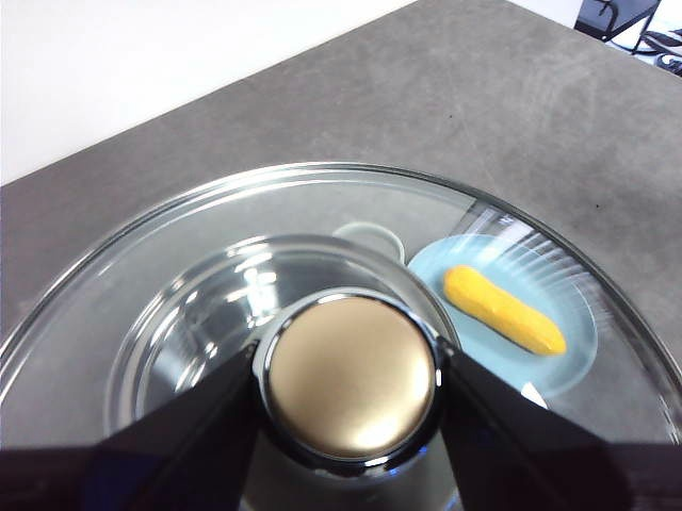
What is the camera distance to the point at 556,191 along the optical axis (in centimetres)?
63.4

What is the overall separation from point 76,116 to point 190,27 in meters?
0.199

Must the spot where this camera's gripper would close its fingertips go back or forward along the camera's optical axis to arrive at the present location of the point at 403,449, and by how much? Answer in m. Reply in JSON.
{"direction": "back", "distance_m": 0.039}

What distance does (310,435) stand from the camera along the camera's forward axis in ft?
0.307

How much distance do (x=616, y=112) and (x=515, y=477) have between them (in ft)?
2.633

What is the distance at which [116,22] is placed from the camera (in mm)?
612

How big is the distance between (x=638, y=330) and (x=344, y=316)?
12.6cm

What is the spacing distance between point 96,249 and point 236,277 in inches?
2.11

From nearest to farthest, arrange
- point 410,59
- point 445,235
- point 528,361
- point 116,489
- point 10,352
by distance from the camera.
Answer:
point 116,489, point 10,352, point 528,361, point 445,235, point 410,59

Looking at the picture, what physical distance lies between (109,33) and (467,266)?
0.529 metres

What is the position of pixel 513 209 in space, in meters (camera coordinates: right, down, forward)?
(0.067, -0.019, 0.197)

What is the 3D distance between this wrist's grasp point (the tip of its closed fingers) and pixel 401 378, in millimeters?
34

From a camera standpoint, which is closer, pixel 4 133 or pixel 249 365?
pixel 249 365

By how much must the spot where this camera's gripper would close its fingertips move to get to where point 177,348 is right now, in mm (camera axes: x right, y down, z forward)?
(-64, 8, 48)

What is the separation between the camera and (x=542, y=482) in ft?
0.234

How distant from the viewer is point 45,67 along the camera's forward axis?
0.585 m

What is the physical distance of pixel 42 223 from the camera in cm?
59.4

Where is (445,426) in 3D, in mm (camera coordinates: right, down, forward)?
(23, 40, 114)

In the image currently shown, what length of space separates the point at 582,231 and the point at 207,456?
0.594m

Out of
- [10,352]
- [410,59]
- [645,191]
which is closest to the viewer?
[10,352]

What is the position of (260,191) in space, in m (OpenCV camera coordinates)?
(-0.038, -0.028, 0.207)

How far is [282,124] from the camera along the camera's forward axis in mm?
720

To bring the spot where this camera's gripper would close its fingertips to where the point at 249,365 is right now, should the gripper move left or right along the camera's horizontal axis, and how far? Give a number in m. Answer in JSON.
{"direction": "left", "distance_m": 0.023}

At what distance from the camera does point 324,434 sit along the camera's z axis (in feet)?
0.307

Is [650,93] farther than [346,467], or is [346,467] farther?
[650,93]

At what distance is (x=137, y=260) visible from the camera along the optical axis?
0.189m

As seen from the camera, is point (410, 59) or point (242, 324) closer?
point (242, 324)
